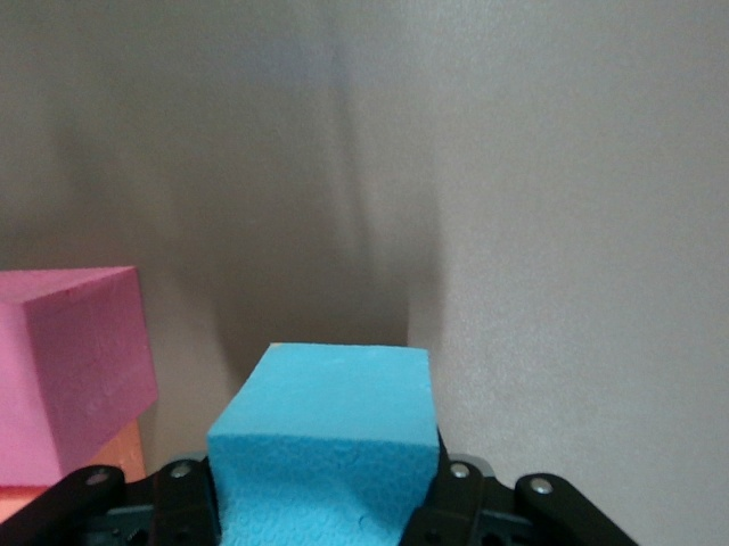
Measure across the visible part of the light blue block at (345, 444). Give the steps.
Actual span ≈ 5.7 cm
Edge pixels: (209, 444), (437, 444)
Apparent span = 437 - 209 = 228 px
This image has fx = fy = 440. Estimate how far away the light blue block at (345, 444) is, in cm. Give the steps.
Depth = focal length * actual span / apparent span = 440 * 5.7 / 228 = 11.0 cm
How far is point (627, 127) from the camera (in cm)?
16.2
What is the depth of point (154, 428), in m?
0.20
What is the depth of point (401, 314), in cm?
18.0
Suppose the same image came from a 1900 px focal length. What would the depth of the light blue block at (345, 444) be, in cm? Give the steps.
Depth = focal length * actual span / apparent span = 1900 * 5.7 / 228 = 47.5 cm
